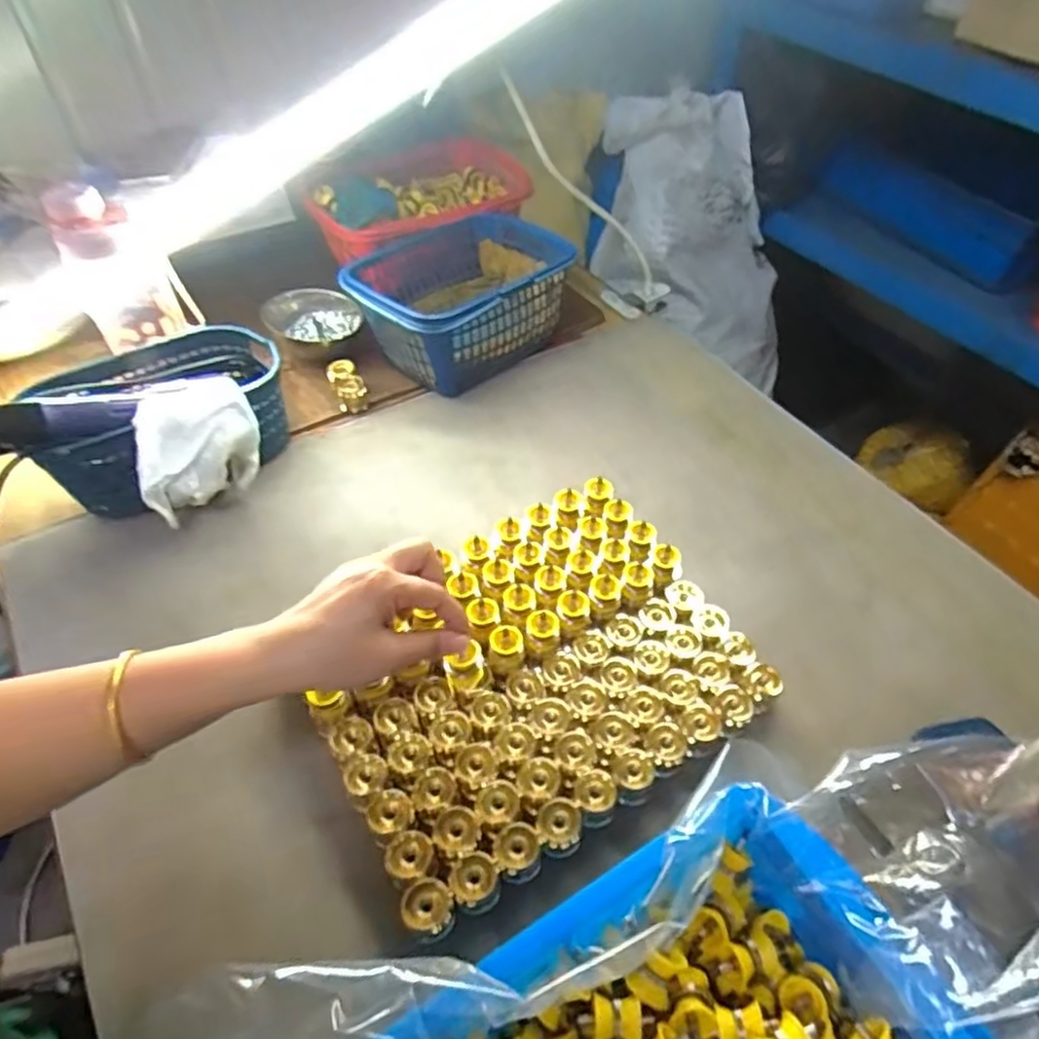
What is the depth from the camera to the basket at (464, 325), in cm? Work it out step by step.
Edges: (377, 346), (567, 240)
Physical size across the view ≈ 26.3 cm
Apparent size = √((567 − 377)² + (346 − 240)²) = 218 px
Focal length ≈ 650 px
Distance = focal length × physical size ÷ apparent size = 650 × 26.3 ÷ 218 = 78.4 cm
